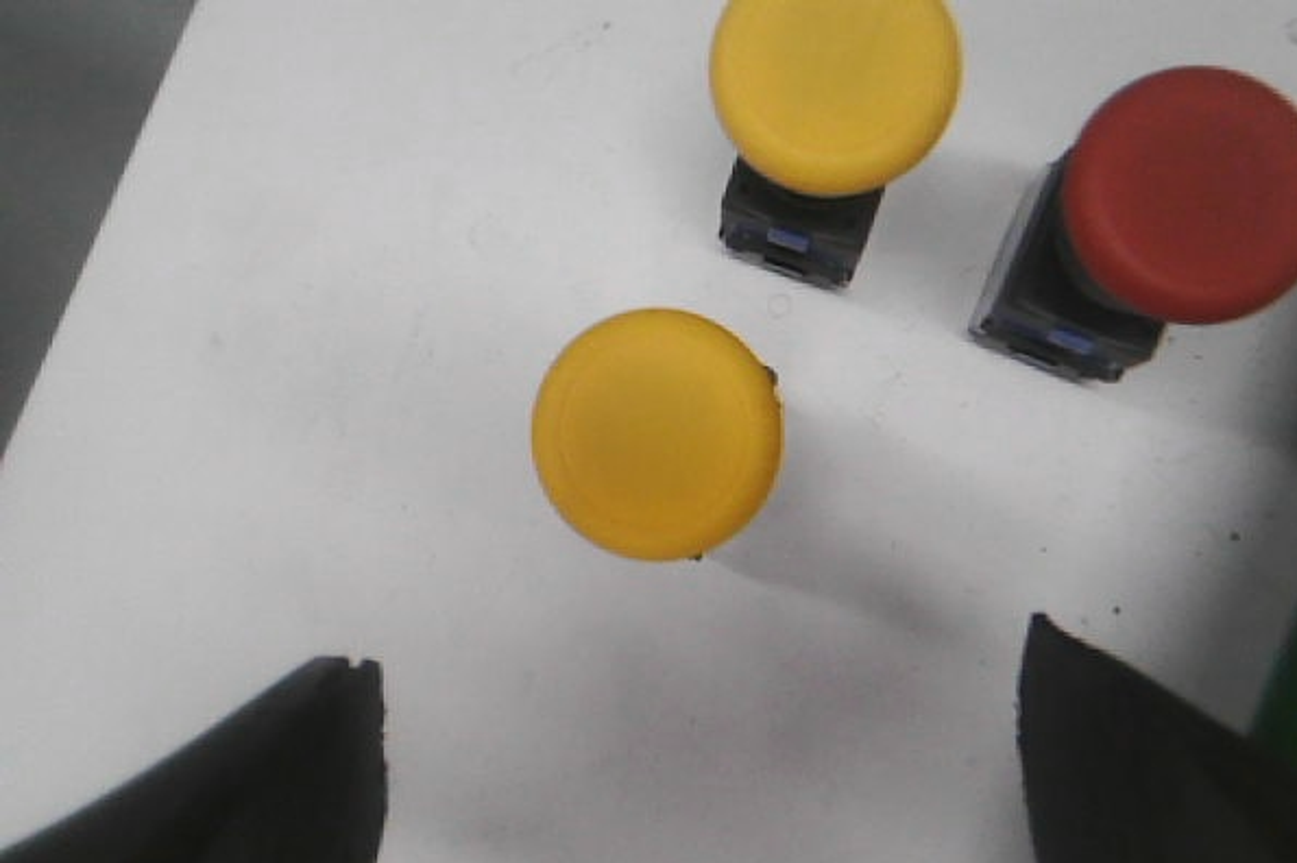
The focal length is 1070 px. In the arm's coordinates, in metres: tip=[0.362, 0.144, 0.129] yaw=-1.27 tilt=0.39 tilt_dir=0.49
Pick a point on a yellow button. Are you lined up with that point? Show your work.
Yellow button: at (657, 412)
Where the gripper would land: (724, 646)
Offset right in the image ≈ -0.009 m
Offset up in the image ≈ 0.044 m
Image right, in the arm's axes = (cos(yaw), sin(yaw)) = (cos(-1.27), sin(-1.27)) = (0.296, -0.955)
Image up, in the arm's axes = (-sin(yaw), cos(yaw)) = (0.955, 0.296)
Move = offset right × image right + offset up × image up = -0.009 × (0.296, -0.955) + 0.044 × (0.955, 0.296) = (0.039, 0.022) m
Target = tip + move = (0.362, 0.144) + (0.039, 0.022) = (0.401, 0.166) m
Length of the move = √(0.039² + 0.022²) = 0.045 m
Lined up (within 0.02 m)? 0.045 ≥ 0.02, so no
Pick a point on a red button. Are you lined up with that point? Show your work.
Red button: at (1199, 186)
Where the gripper would land: (724, 646)
Offset right in the image ≈ 0.068 m
Offset up in the image ≈ 0.080 m
Image right, in the arm's axes = (cos(yaw), sin(yaw)) = (cos(-1.27), sin(-1.27)) = (0.296, -0.955)
Image up, in the arm's axes = (-sin(yaw), cos(yaw)) = (0.955, 0.296)
Move = offset right × image right + offset up × image up = 0.068 × (0.296, -0.955) + 0.080 × (0.955, 0.296) = (0.097, -0.041) m
Target = tip + move = (0.362, 0.144) + (0.097, -0.041) = (0.459, 0.103) m
Length of the move = √(0.097² + (-0.041)²) = 0.105 m
Lined up (within 0.02 m)? 0.105 ≥ 0.02, so no
